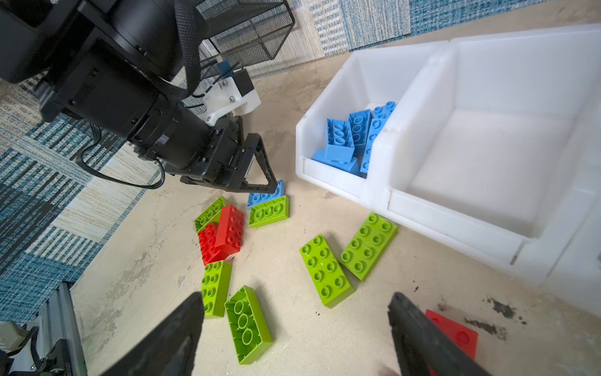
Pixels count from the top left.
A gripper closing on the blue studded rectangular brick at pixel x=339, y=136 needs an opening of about 1.3 inches.
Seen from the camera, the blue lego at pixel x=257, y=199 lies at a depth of 13.3 inches.
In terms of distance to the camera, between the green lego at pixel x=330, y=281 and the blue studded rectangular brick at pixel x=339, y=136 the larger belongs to the blue studded rectangular brick.
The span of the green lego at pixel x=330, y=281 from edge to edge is 1.2 inches.
